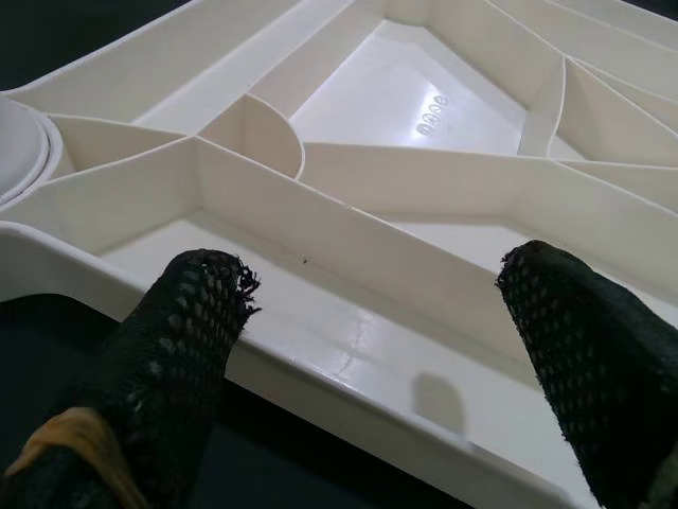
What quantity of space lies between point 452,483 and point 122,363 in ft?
0.261

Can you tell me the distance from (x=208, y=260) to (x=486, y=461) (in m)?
0.072

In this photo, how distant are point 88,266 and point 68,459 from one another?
5.8 centimetres

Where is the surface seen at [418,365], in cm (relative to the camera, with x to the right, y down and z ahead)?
(2.6, 3.9, 13.8)

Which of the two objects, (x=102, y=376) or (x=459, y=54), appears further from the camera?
(x=459, y=54)

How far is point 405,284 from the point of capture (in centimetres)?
14.9

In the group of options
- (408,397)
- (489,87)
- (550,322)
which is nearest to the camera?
(550,322)

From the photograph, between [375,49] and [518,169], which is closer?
[518,169]

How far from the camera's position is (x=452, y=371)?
139 millimetres

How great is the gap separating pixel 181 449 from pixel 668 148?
24.9 centimetres

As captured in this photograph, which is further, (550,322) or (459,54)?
(459,54)

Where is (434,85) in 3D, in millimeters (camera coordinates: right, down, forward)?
(55, -93, 248)

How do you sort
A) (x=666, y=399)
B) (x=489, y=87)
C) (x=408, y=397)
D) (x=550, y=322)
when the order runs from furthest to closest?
(x=489, y=87)
(x=408, y=397)
(x=550, y=322)
(x=666, y=399)

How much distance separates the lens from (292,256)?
0.530ft

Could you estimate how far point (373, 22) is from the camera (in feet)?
0.882

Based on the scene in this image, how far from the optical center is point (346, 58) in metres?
0.248

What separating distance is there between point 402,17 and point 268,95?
6.00 inches

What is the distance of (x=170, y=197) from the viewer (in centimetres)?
14.9

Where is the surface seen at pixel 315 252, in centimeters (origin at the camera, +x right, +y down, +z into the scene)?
(-0.9, 0.3, 15.8)

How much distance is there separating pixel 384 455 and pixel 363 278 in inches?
2.63

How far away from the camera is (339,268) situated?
0.521 ft

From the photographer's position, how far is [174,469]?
6.0 centimetres

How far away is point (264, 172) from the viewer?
0.463 ft
